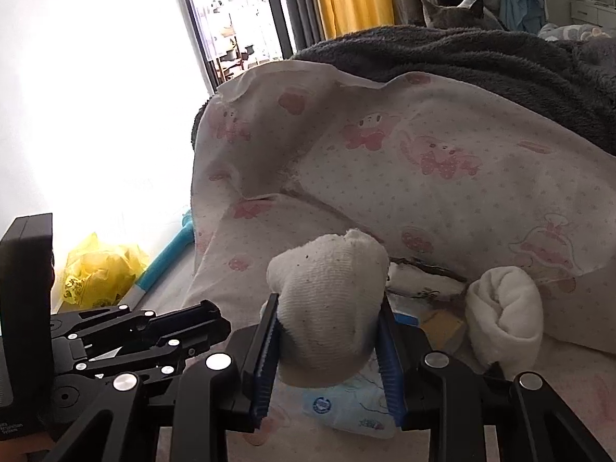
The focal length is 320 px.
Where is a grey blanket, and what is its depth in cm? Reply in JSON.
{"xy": [566, 86], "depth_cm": 22.8}
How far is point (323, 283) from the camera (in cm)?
10.5
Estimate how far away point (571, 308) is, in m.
0.17
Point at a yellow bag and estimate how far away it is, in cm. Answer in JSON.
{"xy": [98, 276], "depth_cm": 82.0}
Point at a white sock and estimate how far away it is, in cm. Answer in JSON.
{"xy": [329, 283], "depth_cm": 10.5}
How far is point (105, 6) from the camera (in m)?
1.01
